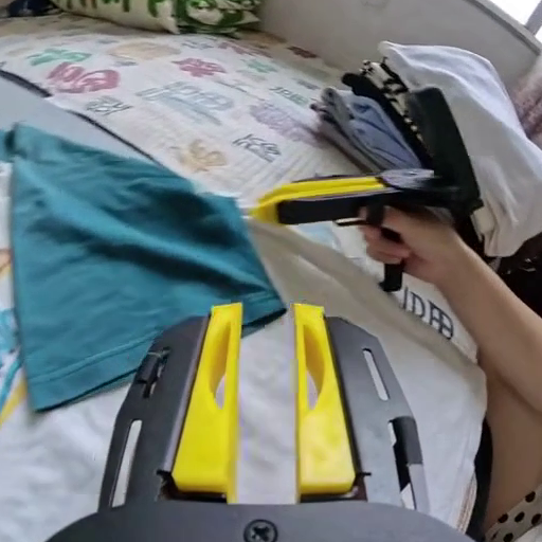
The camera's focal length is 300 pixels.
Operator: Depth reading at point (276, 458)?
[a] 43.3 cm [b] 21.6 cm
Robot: [b] 21.6 cm
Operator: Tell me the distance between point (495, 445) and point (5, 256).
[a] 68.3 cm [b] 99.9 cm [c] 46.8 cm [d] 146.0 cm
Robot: [a] 68.3 cm
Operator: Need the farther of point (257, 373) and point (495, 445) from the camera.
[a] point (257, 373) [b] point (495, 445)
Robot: [b] point (495, 445)
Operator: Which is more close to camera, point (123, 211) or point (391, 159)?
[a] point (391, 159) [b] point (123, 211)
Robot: [b] point (123, 211)
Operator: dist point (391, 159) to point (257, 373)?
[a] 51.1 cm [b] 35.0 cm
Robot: [a] 51.1 cm
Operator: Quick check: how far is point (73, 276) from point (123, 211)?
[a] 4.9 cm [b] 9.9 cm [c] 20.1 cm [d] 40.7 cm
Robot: [b] 9.9 cm
